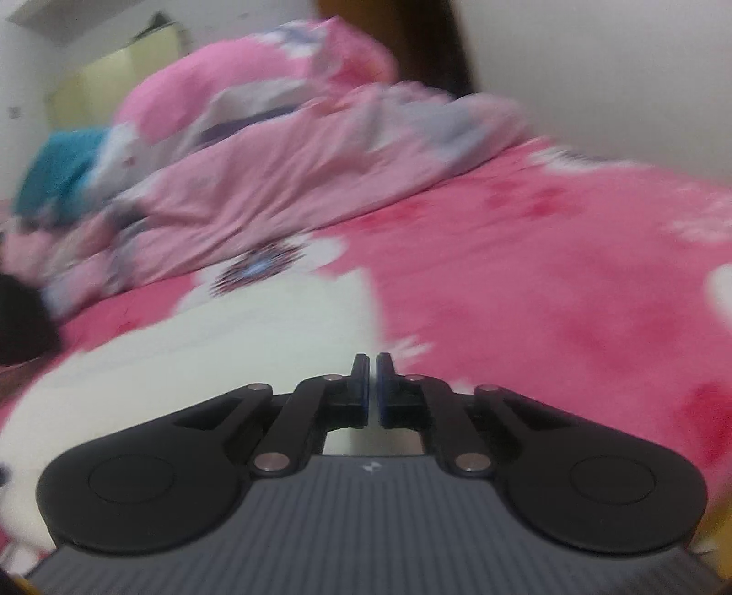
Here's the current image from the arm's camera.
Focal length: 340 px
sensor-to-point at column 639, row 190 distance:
37 centimetres
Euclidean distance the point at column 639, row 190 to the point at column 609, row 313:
32 centimetres
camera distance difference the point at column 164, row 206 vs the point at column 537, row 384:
39 centimetres
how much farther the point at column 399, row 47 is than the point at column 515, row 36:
90 centimetres
